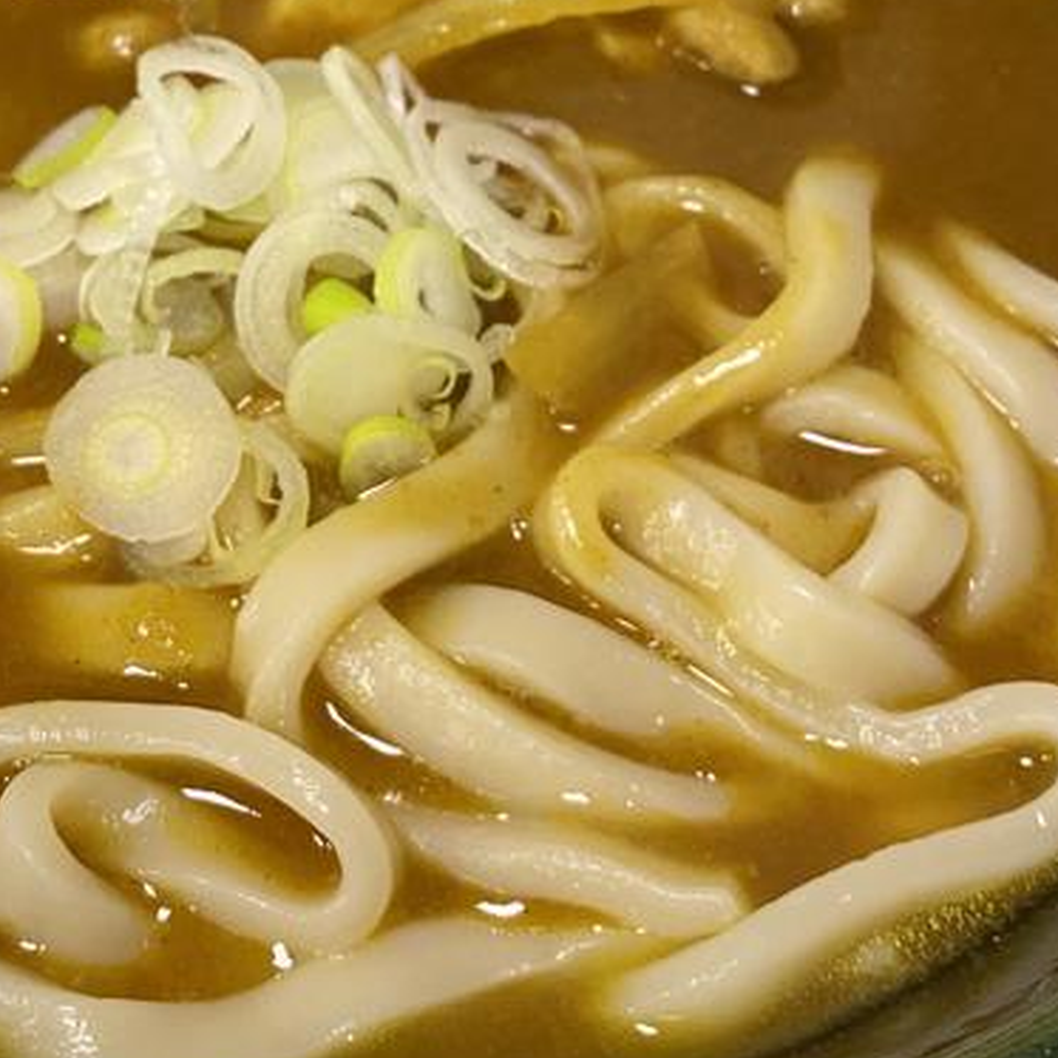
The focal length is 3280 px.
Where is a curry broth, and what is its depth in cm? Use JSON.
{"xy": [1, 69], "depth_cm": 34.6}
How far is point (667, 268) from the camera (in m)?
0.320
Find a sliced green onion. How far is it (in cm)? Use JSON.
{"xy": [143, 449], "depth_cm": 29.2}
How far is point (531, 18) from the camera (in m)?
0.348
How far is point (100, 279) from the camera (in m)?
0.310
